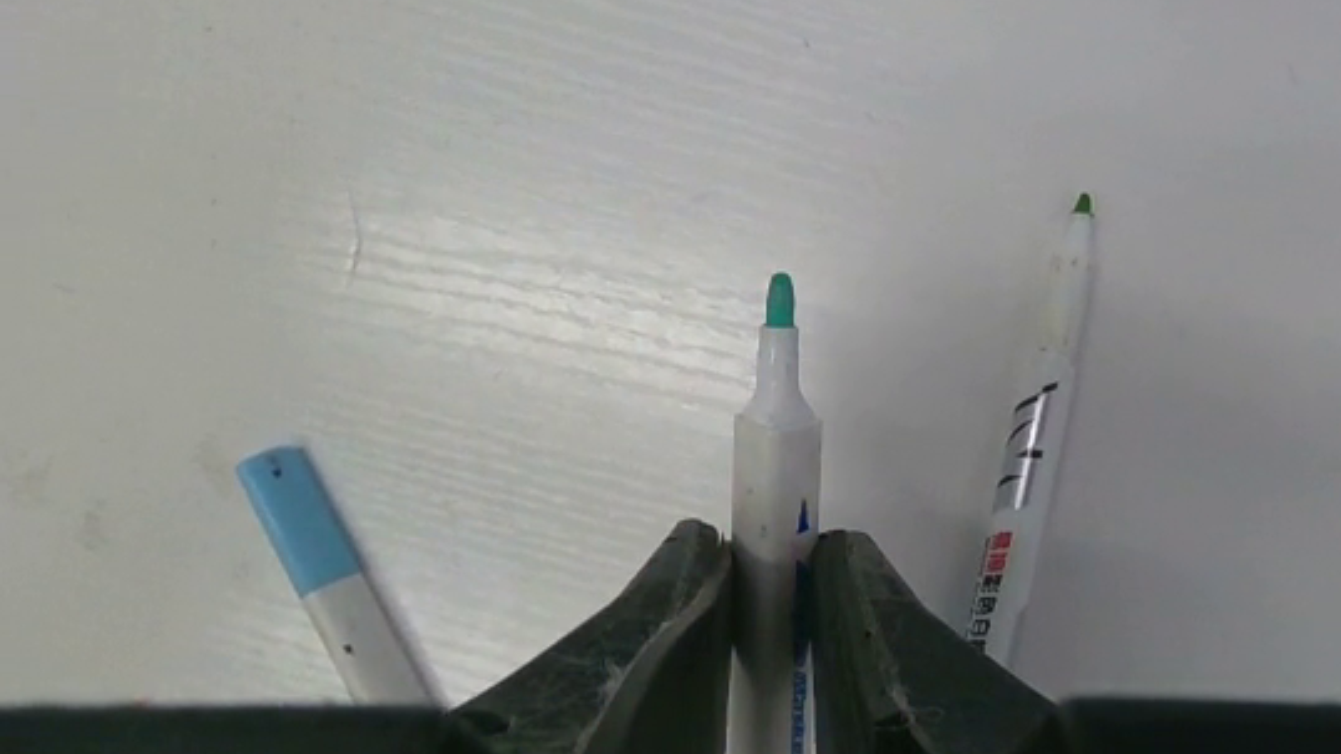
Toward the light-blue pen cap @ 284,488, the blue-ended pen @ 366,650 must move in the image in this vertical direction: up.
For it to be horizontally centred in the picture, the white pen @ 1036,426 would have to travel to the left.
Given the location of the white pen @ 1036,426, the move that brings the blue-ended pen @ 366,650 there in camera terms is 5.3 inches to the right, 1.8 inches up and 0.4 inches back.
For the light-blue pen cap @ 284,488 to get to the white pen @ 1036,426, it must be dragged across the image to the right.
